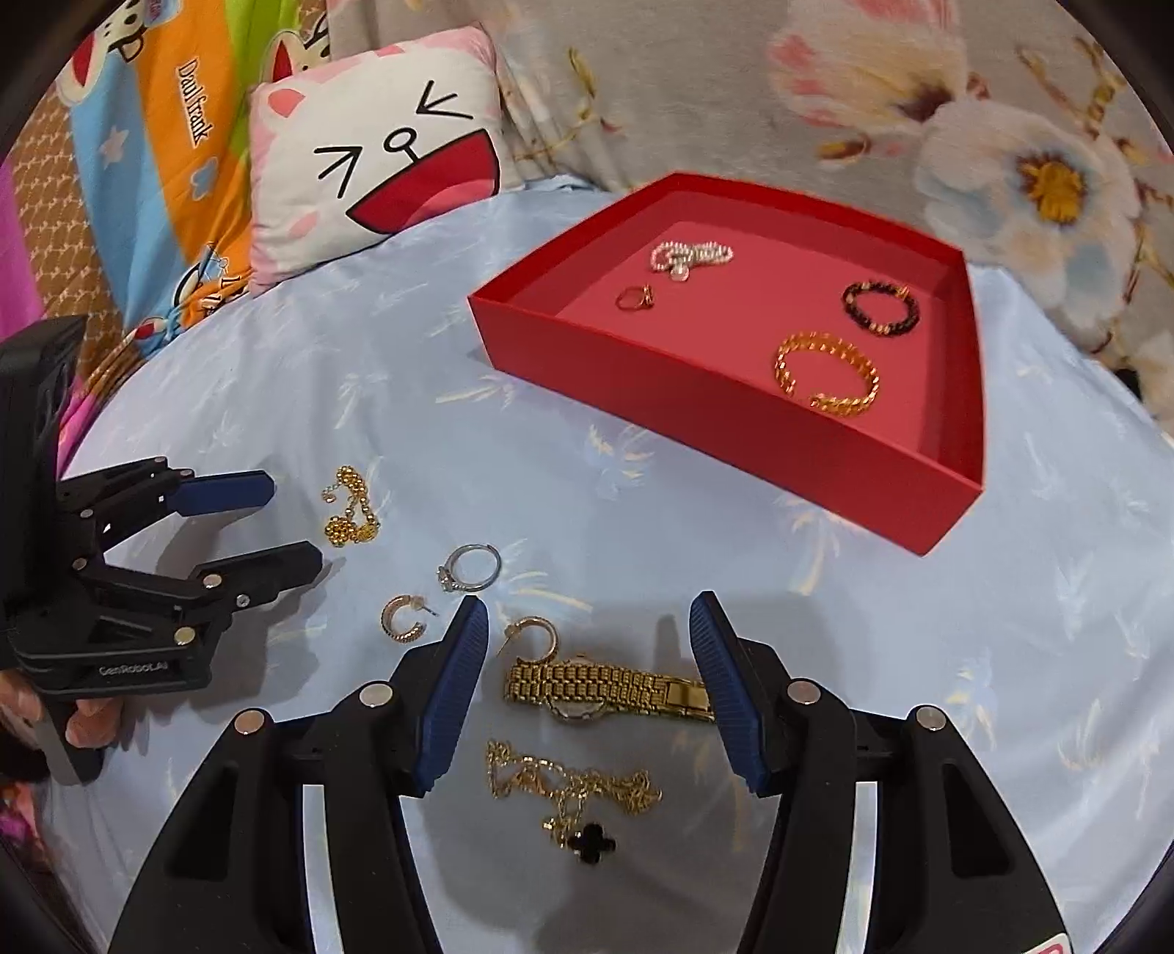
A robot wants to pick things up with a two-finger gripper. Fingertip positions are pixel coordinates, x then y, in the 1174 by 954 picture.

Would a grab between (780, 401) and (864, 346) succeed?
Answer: No

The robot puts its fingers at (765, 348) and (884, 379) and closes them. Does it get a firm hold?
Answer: Yes

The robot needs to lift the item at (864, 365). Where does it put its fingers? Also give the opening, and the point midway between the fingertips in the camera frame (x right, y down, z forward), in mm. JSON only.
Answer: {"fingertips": [[758, 348], [894, 397]], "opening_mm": 80, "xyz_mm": [126, -65, 213]}

